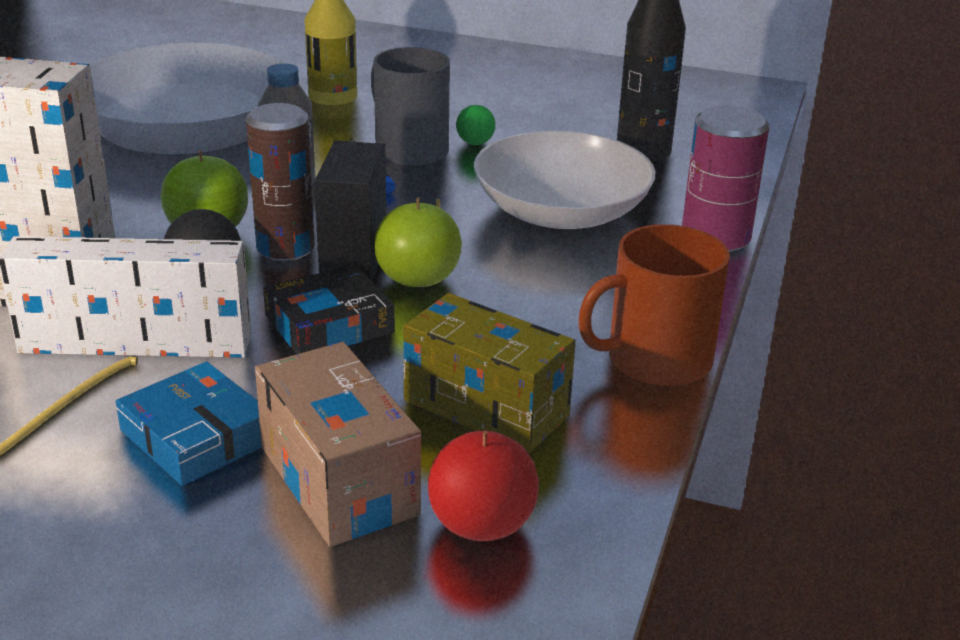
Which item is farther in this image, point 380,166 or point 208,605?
point 380,166

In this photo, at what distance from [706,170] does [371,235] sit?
0.31m

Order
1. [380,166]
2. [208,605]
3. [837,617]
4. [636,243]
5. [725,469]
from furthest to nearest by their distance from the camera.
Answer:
[725,469], [837,617], [380,166], [636,243], [208,605]

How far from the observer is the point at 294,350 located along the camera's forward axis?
100.4 cm

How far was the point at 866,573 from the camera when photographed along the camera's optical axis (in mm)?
1786

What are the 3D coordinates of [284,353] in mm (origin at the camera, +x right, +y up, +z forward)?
(-157, -27, 1004)

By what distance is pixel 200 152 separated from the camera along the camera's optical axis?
1128mm

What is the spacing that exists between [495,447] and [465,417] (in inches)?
4.89

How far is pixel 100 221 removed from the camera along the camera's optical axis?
1.04 metres

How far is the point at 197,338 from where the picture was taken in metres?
0.99

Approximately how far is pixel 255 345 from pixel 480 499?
1.005ft

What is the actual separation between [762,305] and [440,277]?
29.90 inches

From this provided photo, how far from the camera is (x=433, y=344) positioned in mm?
908

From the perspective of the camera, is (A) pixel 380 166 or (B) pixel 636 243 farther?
(A) pixel 380 166

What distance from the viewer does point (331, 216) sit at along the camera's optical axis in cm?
106.4

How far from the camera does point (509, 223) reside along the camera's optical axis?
3.945 ft

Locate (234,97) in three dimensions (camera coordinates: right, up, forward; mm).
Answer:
(-282, 256, 1438)
